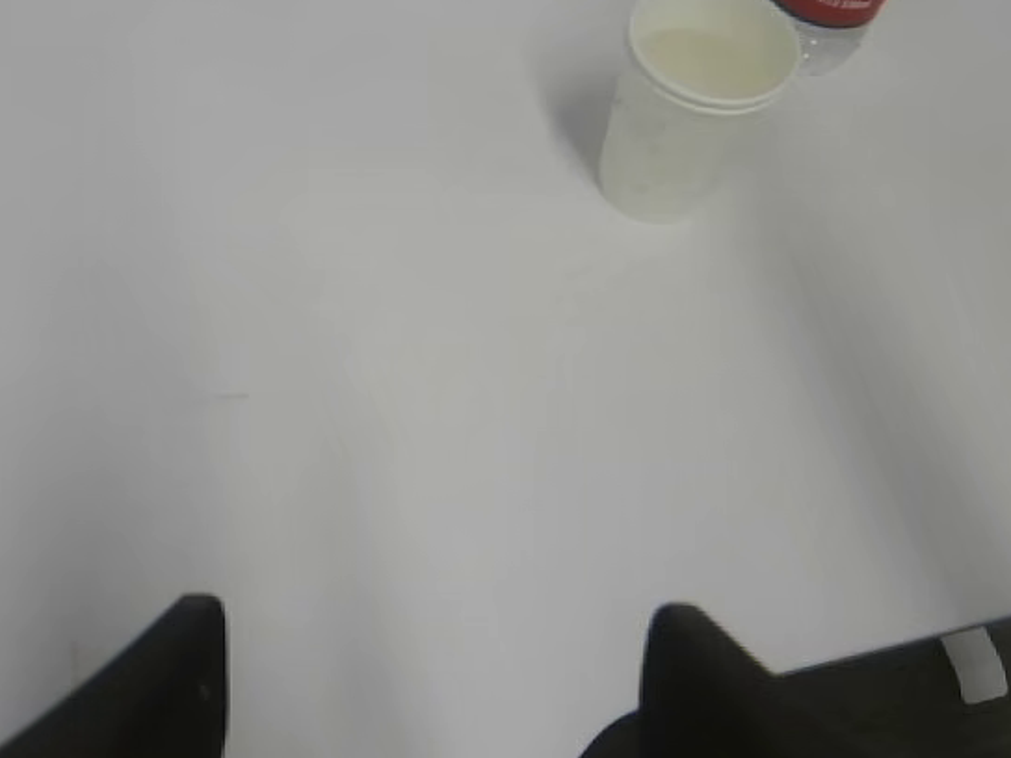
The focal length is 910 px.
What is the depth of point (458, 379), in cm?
38.4
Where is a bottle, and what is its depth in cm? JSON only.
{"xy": [833, 15], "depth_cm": 45.9}
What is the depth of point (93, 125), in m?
0.433
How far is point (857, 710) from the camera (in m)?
0.328
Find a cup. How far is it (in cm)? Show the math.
Position in the image: (714, 51)
Edge pixels: (617, 87), (755, 116)
Apparent size = √((755 − 617)² + (116 − 87)²) = 141 px
Actual size ≈ 5.7 cm
Distance = focal length × actual size ÷ apparent size = 910 × 5.7 ÷ 141 = 36.8 cm
